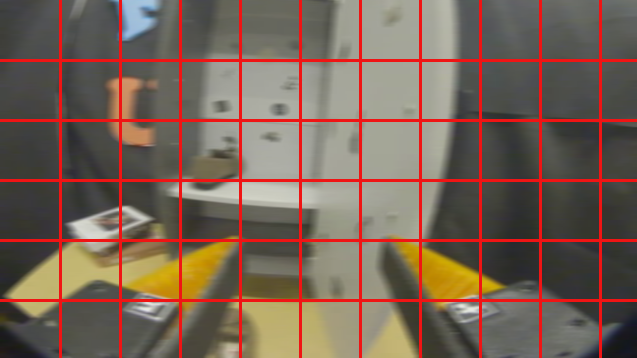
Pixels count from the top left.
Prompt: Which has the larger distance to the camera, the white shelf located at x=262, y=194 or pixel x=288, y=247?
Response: Pixel x=288, y=247.

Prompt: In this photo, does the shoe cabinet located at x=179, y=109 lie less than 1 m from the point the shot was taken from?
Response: Yes.

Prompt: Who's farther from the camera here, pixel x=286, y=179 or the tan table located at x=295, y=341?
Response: Pixel x=286, y=179.

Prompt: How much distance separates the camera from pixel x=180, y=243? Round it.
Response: 0.63 m.

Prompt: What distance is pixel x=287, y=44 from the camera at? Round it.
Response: 0.71 m.

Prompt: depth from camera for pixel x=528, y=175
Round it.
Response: 0.81 m.

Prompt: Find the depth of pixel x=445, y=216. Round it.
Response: 1.12 m.

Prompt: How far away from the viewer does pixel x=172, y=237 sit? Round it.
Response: 0.58 m.

